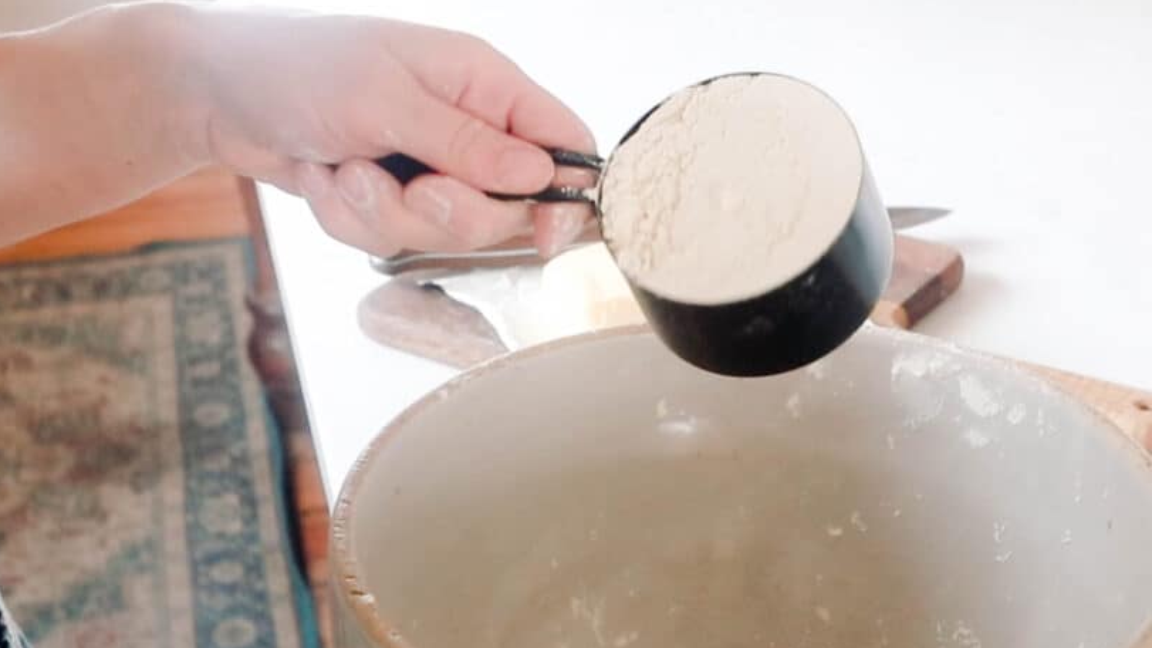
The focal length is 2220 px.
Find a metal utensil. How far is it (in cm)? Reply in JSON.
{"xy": [531, 253], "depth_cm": 93.8}
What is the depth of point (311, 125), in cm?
73.6
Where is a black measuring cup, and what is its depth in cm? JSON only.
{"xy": [764, 313], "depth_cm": 61.7}
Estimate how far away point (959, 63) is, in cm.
109.5
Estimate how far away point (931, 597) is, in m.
0.658
